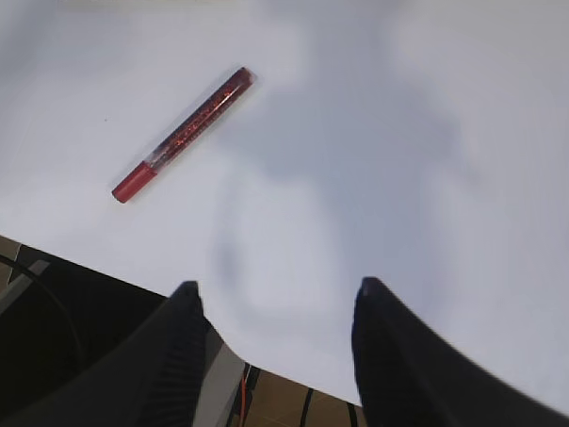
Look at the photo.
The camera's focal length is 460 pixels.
Input: Find the distance between the point at (516, 4) and the camera.
Output: ~32.7 cm
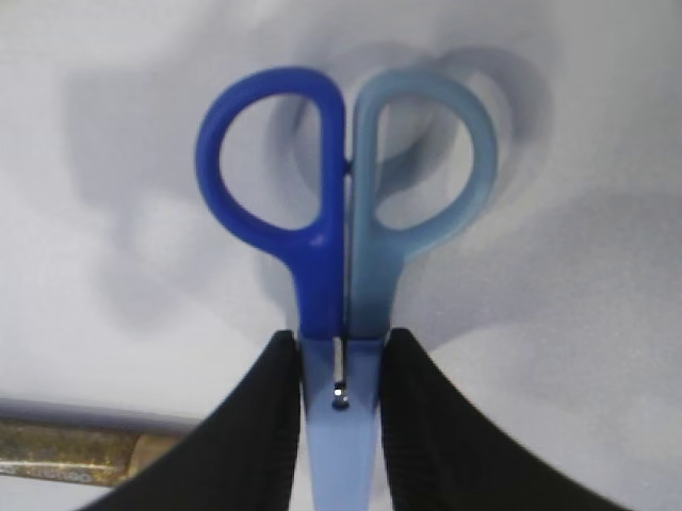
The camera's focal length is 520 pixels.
Input: Find the distance between the point at (546, 456) and the camera.
Output: ~13.8 cm
